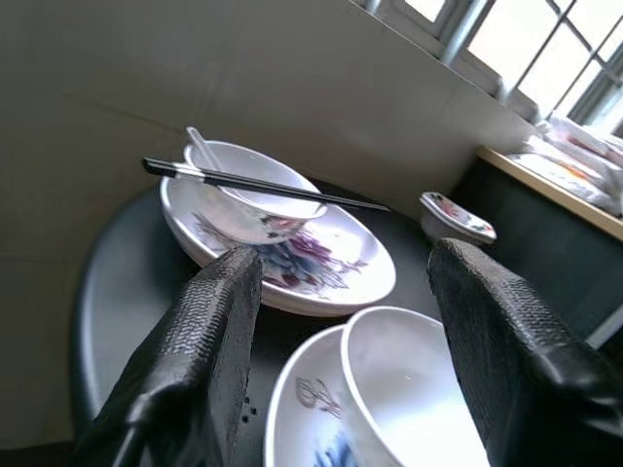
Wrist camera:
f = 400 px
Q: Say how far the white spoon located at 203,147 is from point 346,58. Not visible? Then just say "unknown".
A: The direct distance between the white spoon located at 203,147 and point 346,58 works out to 302 millimeters.
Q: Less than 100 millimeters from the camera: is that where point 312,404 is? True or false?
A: False.
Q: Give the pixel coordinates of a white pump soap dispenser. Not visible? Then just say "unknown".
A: unknown
